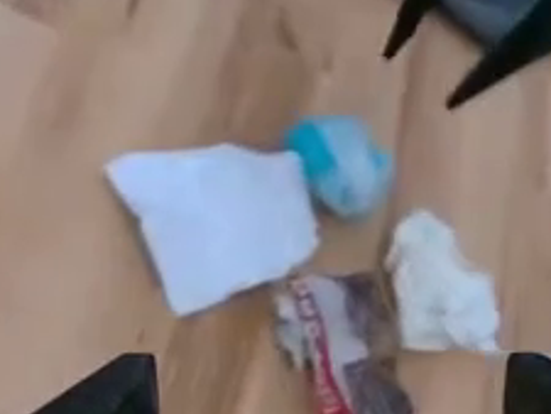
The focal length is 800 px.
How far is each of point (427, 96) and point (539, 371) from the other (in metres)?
0.38

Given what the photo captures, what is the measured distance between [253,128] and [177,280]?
9.7cm

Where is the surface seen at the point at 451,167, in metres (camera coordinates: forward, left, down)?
(0.443, -0.097, -0.021)

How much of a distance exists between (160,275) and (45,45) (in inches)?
4.67

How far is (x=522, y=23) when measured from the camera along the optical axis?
1.022 ft

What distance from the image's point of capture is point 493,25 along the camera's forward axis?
0.50m

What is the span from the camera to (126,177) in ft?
1.12

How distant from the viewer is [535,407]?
0.302 feet

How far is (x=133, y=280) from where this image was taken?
32.1cm

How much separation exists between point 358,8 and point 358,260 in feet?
0.55

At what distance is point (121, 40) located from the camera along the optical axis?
379mm

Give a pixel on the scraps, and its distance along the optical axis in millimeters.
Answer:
(341, 336), 341 millimeters

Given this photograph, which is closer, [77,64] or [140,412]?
[140,412]

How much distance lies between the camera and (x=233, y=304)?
13.25 inches

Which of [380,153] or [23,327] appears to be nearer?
[23,327]

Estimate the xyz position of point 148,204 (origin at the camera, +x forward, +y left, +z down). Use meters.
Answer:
(0.338, 0.054, -0.001)

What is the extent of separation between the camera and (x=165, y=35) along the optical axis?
393 mm

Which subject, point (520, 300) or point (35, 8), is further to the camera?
point (520, 300)
